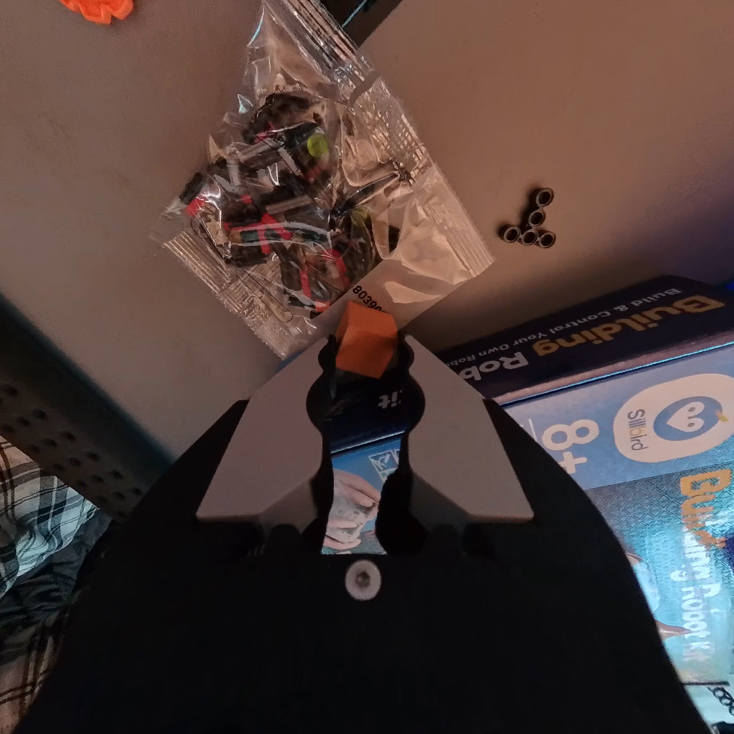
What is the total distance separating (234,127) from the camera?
0.437 feet

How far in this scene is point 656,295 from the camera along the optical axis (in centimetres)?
13.6

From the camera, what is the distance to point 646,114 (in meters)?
0.121

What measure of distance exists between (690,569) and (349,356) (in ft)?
0.720

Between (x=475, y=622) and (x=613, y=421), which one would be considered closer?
(x=475, y=622)

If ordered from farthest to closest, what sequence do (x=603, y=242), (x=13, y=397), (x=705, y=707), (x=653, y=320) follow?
(x=705, y=707), (x=13, y=397), (x=603, y=242), (x=653, y=320)

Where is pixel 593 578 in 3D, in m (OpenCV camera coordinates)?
(0.039, 0.037, 0.054)

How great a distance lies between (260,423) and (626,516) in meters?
0.181

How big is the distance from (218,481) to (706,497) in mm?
206

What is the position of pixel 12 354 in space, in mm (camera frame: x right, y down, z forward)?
(-223, -8, 193)

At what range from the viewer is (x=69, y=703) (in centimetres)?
4.1

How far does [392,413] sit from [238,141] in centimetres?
13.7

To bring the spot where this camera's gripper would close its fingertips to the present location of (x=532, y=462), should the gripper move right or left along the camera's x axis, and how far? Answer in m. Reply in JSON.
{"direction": "right", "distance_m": 0.039}

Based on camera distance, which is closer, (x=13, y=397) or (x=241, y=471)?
(x=241, y=471)

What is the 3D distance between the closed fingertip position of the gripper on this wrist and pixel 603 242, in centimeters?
11.9

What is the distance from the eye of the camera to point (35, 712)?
0.131ft

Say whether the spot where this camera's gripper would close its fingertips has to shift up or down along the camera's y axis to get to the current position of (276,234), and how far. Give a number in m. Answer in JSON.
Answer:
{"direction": "up", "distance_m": 0.050}

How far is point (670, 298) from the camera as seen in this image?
0.130 metres

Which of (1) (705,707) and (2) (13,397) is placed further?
(1) (705,707)

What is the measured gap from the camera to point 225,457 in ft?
0.244

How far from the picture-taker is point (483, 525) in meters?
0.062

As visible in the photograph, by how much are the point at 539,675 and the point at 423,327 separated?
150 millimetres

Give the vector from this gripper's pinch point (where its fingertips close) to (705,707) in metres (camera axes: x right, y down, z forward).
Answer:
(1.233, 1.254, 0.970)

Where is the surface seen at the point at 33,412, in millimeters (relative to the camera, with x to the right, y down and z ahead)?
(-230, 31, 212)

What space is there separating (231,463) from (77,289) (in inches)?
7.69

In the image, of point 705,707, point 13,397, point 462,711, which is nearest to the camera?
point 462,711

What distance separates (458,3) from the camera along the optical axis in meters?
0.111
